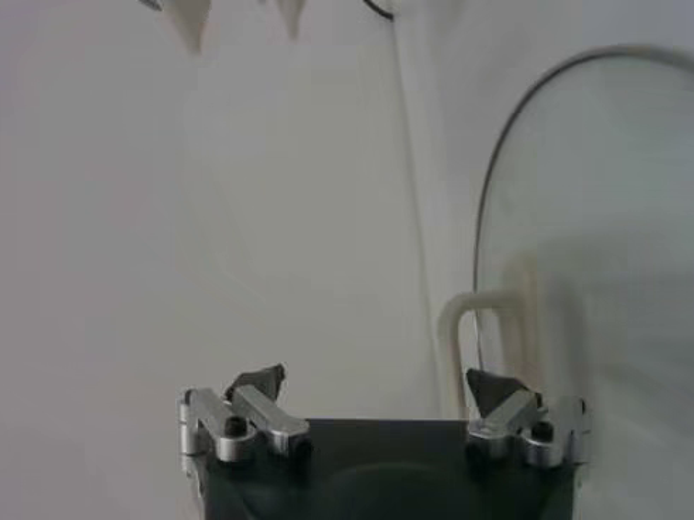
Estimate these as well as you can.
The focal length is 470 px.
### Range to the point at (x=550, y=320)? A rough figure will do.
26 centimeters

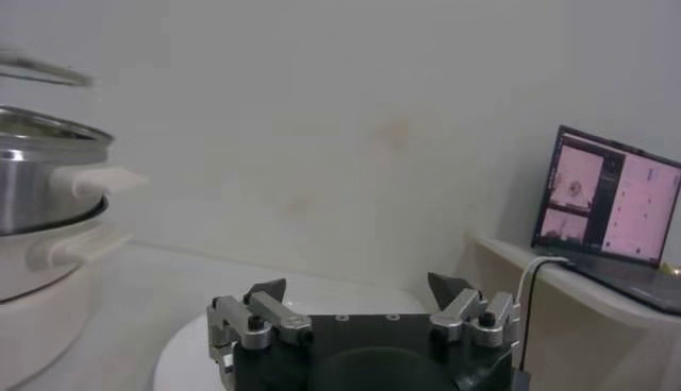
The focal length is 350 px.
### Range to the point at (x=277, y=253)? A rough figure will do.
71 centimeters

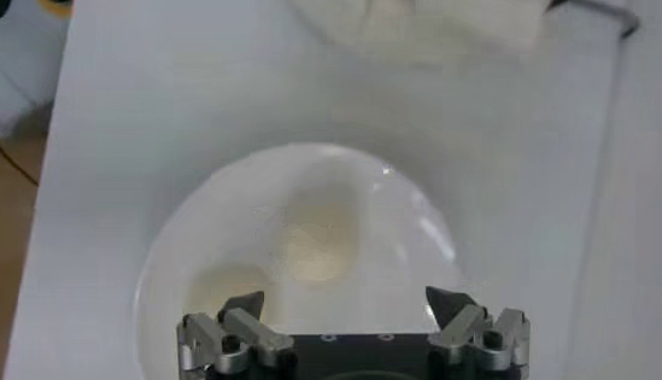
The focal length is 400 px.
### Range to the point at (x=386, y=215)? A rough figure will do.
40 centimeters

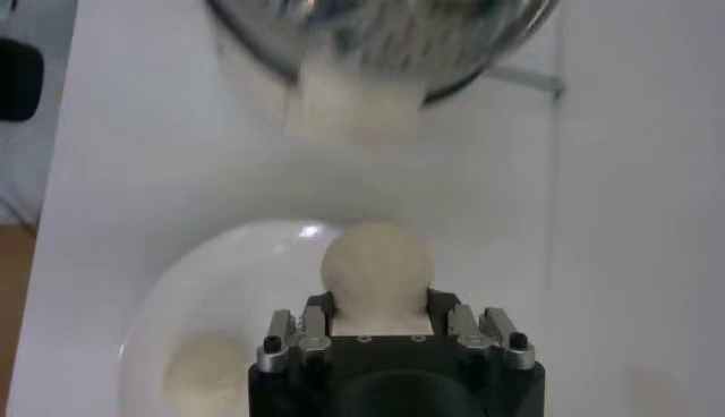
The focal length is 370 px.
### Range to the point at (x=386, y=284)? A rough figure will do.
23 centimeters

